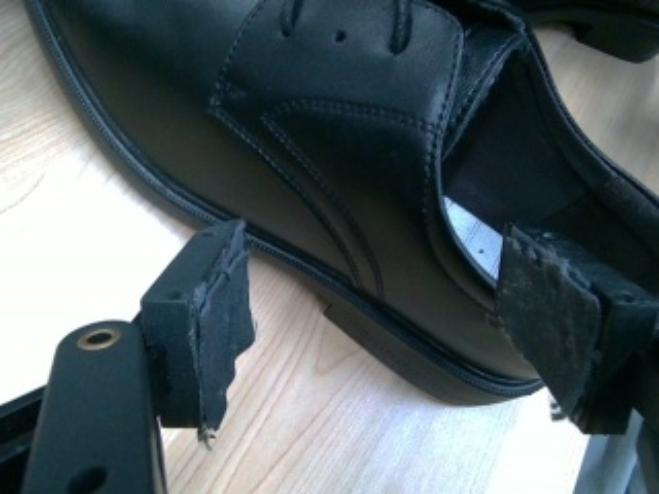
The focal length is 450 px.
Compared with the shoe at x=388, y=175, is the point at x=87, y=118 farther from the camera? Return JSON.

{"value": true}

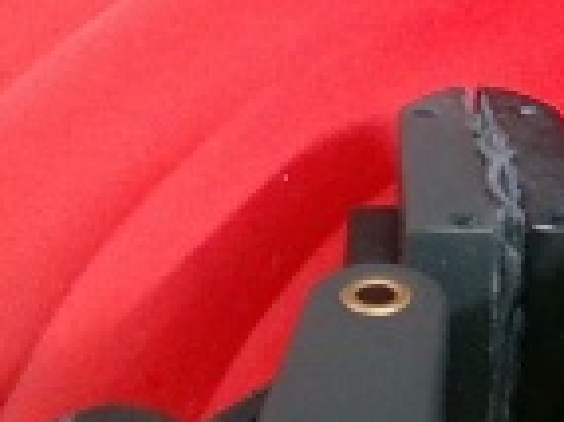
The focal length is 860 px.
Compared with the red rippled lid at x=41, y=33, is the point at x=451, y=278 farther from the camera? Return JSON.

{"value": false}

